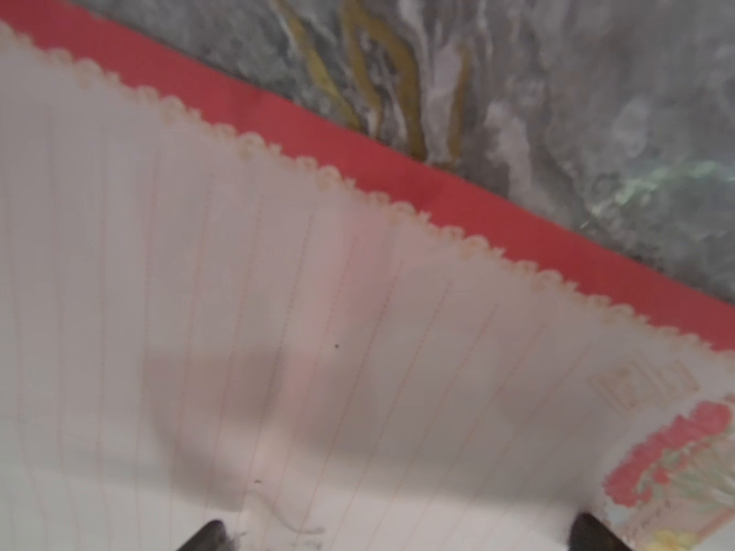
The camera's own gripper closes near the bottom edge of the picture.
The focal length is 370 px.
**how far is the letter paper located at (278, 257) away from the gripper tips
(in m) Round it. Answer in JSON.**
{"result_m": 0.07}

